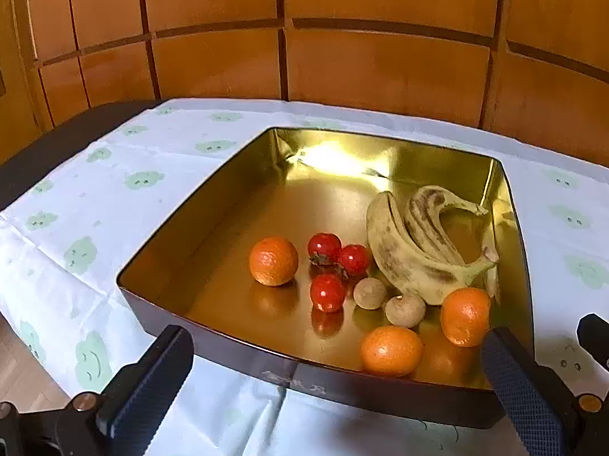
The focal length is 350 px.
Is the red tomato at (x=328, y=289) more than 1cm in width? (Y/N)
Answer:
Y
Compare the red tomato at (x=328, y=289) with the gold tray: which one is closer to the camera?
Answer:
Pretty sure it's the red tomato.
